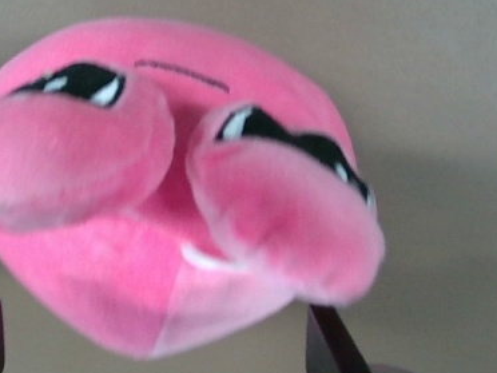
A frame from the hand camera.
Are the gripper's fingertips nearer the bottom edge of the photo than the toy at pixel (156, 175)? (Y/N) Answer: Y
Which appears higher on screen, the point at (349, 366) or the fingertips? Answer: the fingertips
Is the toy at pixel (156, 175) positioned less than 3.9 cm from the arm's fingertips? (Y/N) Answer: N
